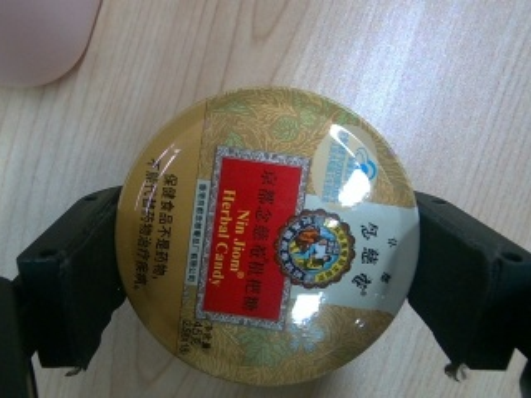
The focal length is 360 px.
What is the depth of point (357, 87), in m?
0.11
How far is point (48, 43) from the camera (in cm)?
9.7
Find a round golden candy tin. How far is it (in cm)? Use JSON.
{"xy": [267, 226], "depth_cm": 8.0}
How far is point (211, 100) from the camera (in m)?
0.08
